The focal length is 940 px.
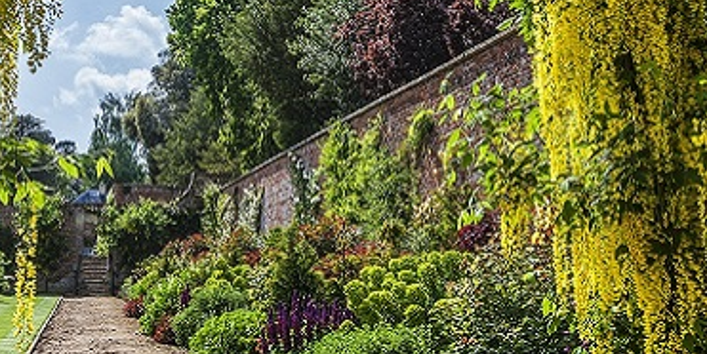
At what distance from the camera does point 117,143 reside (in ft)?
207

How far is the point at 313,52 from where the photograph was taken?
69.2ft

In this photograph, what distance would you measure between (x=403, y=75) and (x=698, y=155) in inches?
570

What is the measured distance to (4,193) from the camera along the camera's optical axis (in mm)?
3190

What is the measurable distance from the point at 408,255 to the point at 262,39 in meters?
15.9

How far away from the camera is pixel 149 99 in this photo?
5180 cm

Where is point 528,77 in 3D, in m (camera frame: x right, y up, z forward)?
(1.73, 0.99, 9.33)

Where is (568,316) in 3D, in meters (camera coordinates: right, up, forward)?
(0.89, -0.58, 3.95)

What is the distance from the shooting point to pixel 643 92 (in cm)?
303

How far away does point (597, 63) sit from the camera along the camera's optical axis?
296 cm

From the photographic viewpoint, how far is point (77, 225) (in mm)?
33781

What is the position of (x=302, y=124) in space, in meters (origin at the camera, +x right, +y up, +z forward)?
(-1.36, 1.38, 24.61)

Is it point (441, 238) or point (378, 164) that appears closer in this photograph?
point (441, 238)

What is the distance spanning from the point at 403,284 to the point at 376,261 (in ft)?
5.22

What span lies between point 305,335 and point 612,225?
5970mm

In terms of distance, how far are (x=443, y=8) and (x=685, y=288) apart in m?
14.6

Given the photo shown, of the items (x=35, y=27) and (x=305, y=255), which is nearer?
(x=35, y=27)

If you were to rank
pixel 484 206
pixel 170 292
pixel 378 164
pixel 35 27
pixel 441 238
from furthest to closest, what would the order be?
pixel 170 292
pixel 378 164
pixel 441 238
pixel 484 206
pixel 35 27

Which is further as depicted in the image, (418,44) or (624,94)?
(418,44)

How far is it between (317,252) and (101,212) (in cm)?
2131

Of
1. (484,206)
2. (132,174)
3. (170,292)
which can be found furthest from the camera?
(132,174)

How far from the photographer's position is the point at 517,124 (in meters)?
3.69

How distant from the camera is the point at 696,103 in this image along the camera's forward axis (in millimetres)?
3085
